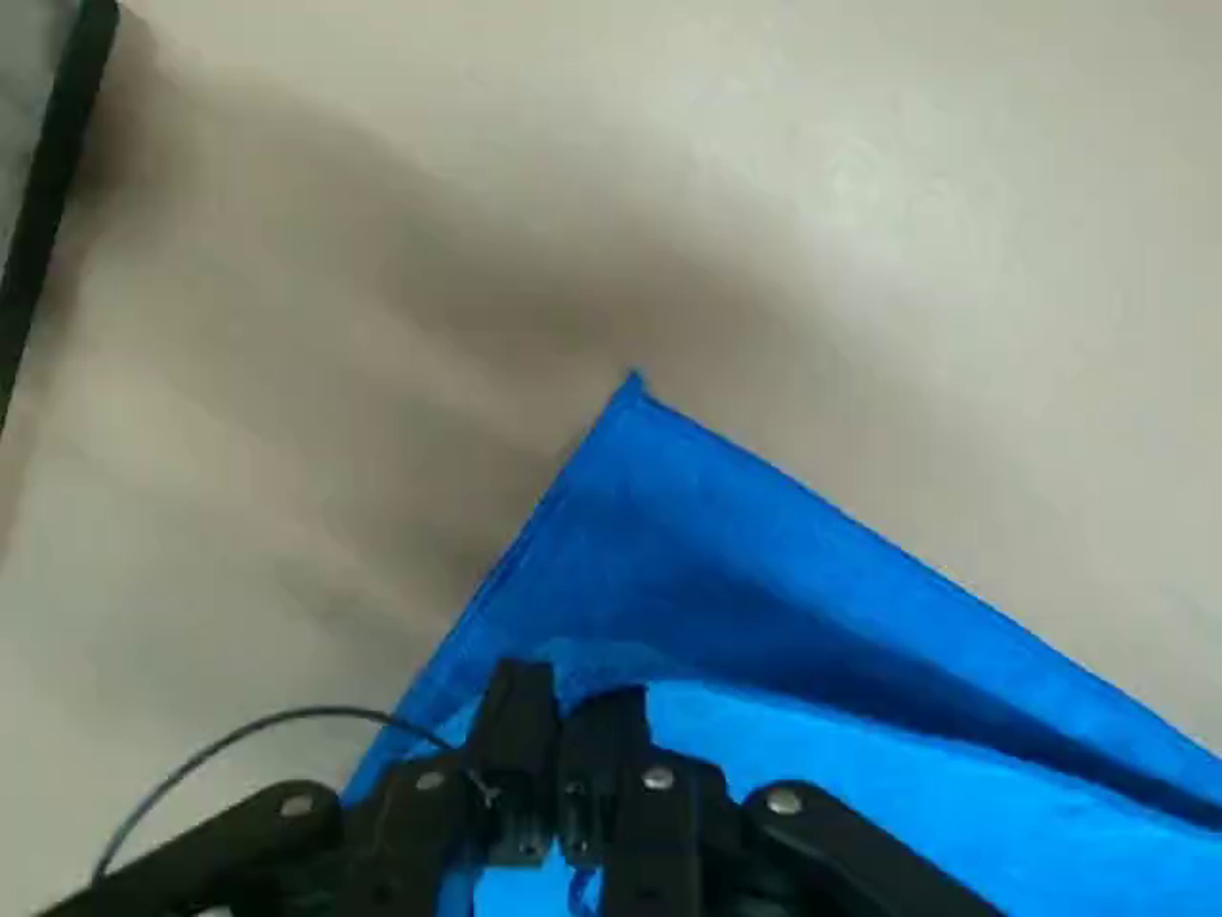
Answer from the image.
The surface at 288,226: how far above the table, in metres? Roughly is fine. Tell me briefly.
Measured up from the table, the surface at 288,226 is at 0.00 metres.
